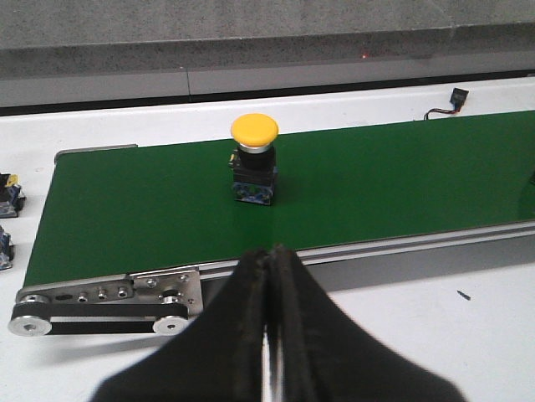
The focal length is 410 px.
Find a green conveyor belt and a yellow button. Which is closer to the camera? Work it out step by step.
Green conveyor belt: at (132, 209), depth ~ 35.5 cm
Yellow button: at (253, 130), depth ~ 31.0 cm
Depths: 31.0 < 35.5
Closer: yellow button
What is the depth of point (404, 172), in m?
0.395
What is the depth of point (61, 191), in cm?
36.8
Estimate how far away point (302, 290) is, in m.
0.087
